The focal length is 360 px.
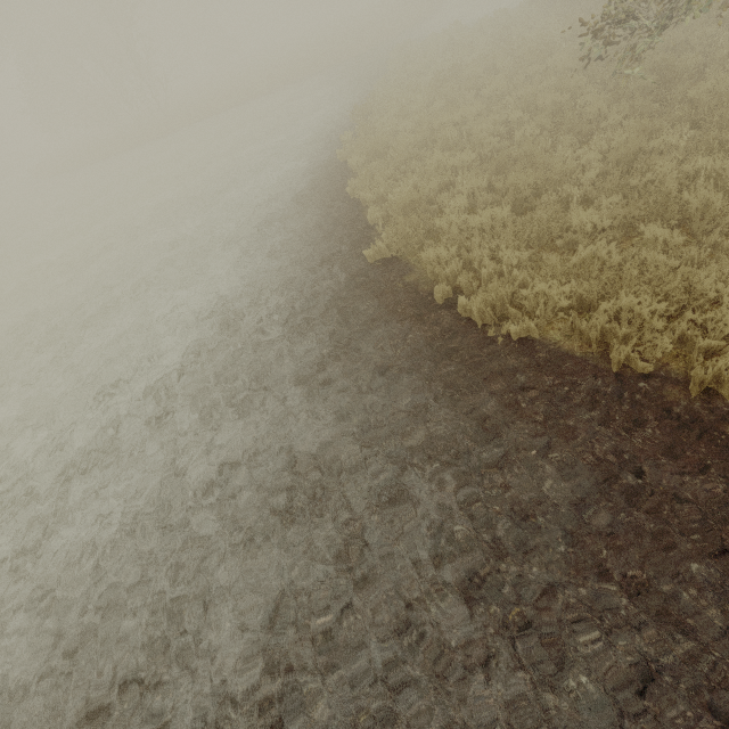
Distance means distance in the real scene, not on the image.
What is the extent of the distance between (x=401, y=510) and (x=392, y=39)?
33.8 m

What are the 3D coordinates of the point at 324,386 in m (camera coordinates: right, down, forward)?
(-0.59, 0.32, 5.27)

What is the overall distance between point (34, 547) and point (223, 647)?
350 cm

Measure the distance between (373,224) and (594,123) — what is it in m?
5.00

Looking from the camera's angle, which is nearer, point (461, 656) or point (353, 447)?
point (461, 656)

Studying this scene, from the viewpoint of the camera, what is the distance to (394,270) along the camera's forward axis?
21.8 feet

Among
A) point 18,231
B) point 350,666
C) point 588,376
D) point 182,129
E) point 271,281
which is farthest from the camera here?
point 182,129

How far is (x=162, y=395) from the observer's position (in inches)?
250

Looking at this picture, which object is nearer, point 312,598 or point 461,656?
point 461,656

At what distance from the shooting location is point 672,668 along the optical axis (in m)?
2.51

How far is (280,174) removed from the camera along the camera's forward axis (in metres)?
12.7

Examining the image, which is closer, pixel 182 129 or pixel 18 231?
pixel 18 231

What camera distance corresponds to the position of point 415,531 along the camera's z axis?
3602 mm

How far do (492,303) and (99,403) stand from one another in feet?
23.3

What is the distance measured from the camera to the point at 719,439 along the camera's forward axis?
10.8 feet

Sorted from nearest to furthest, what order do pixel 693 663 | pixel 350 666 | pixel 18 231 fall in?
pixel 693 663
pixel 350 666
pixel 18 231

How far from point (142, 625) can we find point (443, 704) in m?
3.11

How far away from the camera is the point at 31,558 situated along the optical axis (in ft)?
15.9

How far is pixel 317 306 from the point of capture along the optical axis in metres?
6.65

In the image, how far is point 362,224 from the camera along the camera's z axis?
8211 millimetres
